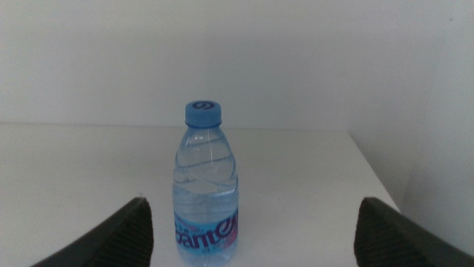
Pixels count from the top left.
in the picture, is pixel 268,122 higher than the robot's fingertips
yes
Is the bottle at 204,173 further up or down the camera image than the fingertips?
up
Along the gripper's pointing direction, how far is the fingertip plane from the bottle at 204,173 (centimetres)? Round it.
18
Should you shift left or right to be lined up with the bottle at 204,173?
left
